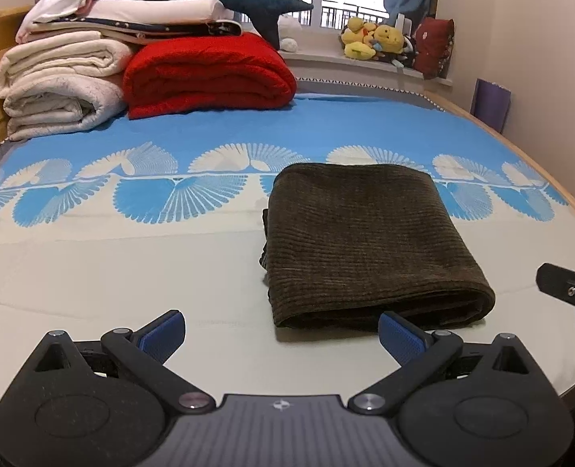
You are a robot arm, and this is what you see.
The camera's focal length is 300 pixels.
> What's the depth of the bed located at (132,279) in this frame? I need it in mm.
381 mm
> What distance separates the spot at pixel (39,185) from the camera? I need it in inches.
21.9 in
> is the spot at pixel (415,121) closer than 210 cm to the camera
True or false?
true
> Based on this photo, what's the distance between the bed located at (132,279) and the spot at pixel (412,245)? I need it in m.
0.397 m
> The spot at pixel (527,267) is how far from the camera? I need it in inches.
17.8 in
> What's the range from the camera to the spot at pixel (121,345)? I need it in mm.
79 mm
